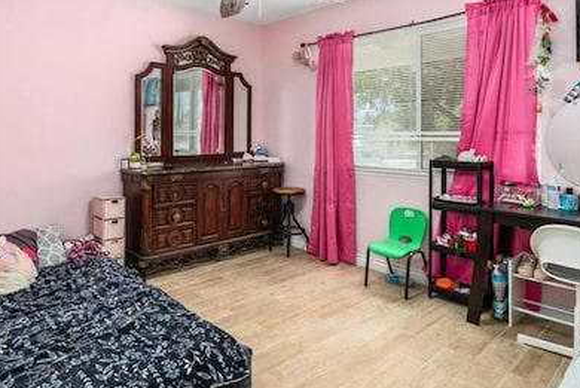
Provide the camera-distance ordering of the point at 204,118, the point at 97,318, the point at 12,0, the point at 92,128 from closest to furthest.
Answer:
the point at 97,318
the point at 12,0
the point at 92,128
the point at 204,118

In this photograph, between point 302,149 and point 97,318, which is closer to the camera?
point 97,318

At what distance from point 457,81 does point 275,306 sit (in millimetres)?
2318

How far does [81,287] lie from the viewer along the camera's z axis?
2611 millimetres

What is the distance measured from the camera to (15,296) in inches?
96.8

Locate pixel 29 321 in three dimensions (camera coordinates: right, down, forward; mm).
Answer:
(-1402, 675, 2145)

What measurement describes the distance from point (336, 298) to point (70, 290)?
196 cm

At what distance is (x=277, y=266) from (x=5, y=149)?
260 centimetres

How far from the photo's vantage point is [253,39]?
4.70 m

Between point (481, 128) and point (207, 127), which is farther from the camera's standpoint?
point (207, 127)

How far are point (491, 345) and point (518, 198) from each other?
1.01 metres

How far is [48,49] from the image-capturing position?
3146mm

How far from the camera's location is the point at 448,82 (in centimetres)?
342

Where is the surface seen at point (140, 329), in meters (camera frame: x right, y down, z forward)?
(-0.77, 0.67, 2.09)

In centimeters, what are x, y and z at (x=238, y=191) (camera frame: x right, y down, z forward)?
(-56, -5, 426)

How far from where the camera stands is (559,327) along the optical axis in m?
2.99

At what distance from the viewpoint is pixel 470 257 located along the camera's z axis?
127 inches

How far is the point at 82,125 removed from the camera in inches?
136

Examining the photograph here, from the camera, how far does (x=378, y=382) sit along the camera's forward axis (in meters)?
2.32

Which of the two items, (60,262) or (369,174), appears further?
(369,174)

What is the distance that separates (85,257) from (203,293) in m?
0.98

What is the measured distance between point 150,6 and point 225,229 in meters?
2.36

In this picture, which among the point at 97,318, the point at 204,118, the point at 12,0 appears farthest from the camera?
the point at 204,118
